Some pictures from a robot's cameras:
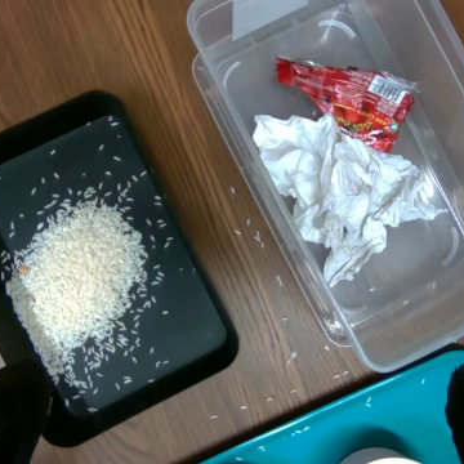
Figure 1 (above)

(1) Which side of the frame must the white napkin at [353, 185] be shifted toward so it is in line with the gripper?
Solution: left
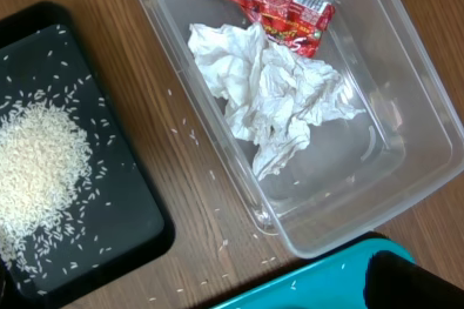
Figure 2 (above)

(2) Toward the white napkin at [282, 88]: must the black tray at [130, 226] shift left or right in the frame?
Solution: right
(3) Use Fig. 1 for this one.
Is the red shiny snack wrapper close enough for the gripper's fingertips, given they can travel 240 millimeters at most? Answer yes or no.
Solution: no
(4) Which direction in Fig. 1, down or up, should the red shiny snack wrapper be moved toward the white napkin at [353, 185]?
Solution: down
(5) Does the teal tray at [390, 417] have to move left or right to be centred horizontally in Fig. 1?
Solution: left
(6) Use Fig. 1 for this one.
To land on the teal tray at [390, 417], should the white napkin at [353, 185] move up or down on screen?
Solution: down
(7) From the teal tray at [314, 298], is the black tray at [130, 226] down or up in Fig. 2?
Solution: up
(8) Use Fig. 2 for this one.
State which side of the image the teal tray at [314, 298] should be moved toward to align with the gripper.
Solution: left
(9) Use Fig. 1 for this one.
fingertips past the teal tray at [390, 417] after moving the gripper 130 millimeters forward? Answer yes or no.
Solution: no
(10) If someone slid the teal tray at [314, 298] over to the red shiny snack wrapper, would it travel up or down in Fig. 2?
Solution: up
